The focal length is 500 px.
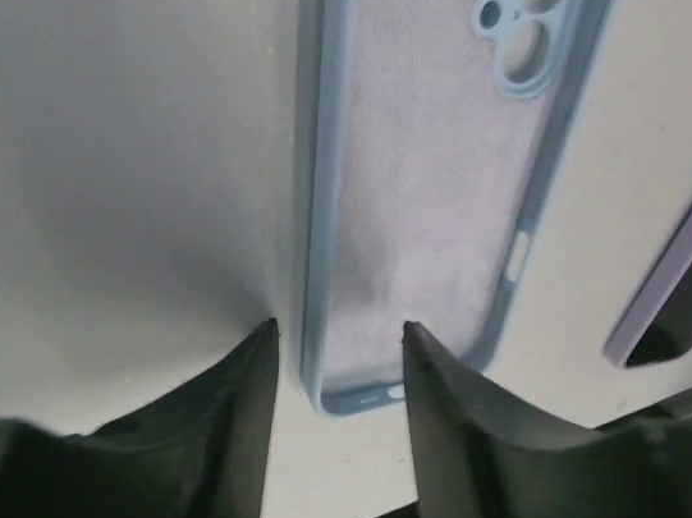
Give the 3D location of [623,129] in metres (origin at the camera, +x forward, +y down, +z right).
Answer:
(0.179, -0.046, 0.099)

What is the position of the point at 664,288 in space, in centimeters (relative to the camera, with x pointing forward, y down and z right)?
(24.1, 1.4, 15.5)

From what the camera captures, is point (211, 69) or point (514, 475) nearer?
point (514, 475)

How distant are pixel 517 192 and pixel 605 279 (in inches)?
3.60

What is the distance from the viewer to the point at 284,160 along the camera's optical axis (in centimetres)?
12.4

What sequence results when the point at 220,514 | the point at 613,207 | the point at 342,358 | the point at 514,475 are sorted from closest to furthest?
the point at 514,475 < the point at 220,514 < the point at 342,358 < the point at 613,207

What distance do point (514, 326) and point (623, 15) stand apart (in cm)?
12.0

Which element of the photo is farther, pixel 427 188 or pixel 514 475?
pixel 427 188

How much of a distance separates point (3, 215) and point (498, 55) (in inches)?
4.94

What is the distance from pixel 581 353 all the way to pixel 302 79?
0.213 meters

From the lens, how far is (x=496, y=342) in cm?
20.3

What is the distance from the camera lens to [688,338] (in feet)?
0.930

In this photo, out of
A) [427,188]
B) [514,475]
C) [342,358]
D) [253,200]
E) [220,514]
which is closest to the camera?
[514,475]

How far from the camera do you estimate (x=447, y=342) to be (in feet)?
0.640

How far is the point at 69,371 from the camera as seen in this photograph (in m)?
0.126

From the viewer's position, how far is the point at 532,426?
7.2 cm

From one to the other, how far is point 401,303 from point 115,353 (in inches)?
3.54

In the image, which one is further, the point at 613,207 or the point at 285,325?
the point at 613,207

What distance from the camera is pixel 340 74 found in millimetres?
119

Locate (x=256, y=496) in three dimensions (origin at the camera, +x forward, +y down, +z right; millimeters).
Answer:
(104, 51, -19)

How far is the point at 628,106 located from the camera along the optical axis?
6.84 inches

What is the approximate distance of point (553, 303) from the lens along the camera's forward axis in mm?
218

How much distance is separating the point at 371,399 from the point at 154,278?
0.310ft
